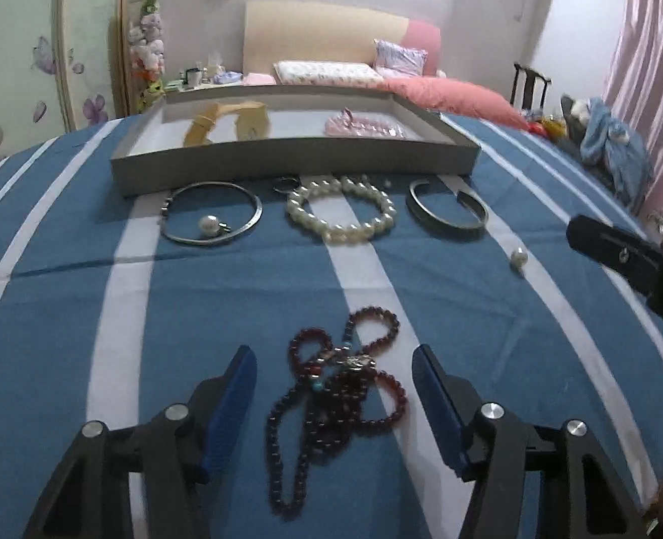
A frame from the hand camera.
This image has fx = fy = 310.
**Question:** distance camera the point at x=122, y=153
**Answer:** 20.1 cm.

**Question:** How far does the camera sit from the point at x=262, y=510?
**Answer:** 8.2 cm.

**Question:** Which has more distance from the camera: the point at x=304, y=333 or the point at x=560, y=166?
**Answer:** The point at x=560, y=166.

**Question:** What's the 3D distance the point at x=311, y=518 to the point at x=303, y=327?
**Answer:** 8.4 cm.

**Question:** ok so the point at x=391, y=246 and the point at x=303, y=327, which one is further away from the camera in this shot
**Answer:** The point at x=391, y=246.

**Question:** From the camera, how far is the point at x=311, y=518?
**Answer:** 8.3 cm.

**Question:** Checking: how far is the point at x=560, y=166 from the point at x=304, y=333?
**Answer:** 53.8 cm.

